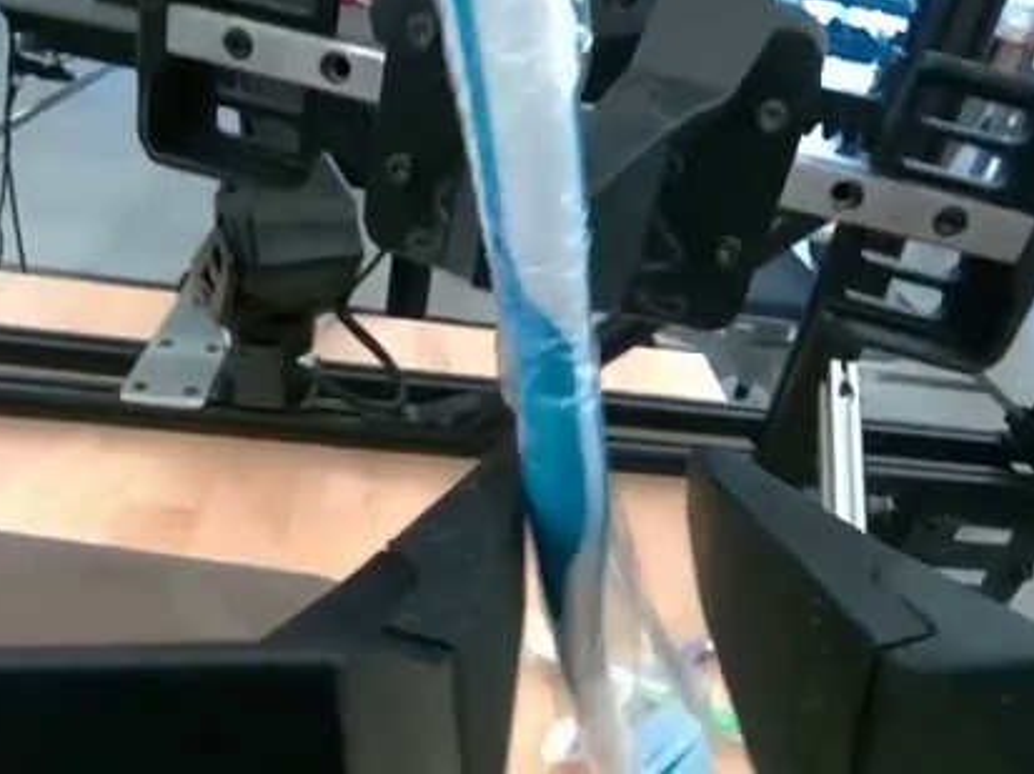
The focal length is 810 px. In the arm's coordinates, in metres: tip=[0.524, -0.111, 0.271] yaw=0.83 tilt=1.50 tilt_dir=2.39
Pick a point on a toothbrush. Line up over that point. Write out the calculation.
Toothbrush: pixel (527, 249)
Where the gripper would land: below the picture
Gap right in the picture ≈ -0.016 m
Gap up in the picture ≈ -0.018 m (measured parallel to the ground, though from here the point appears above the landing spot)
Picture right, in the arm's axes = (cos(yaw), sin(yaw)) = (cos(0.83), sin(0.83)) = (0.675, 0.738)
Picture up, in the arm's axes = (-sin(yaw), cos(yaw)) = (-0.738, 0.675)
Move = gap right × picture right + gap up × picture up = -0.016 × (0.675, 0.738) + (-0.018) × (-0.738, 0.675) = (0.002, -0.024) m
New position = tip + move = (0.524, -0.111) + (0.002, -0.024) = (0.526, -0.135) m
Length of the move = √(0.002² + (-0.024)²) = 0.024 m
Lined up before moving (within 0.02 m)? 0.024 ≥ 0.02, so no
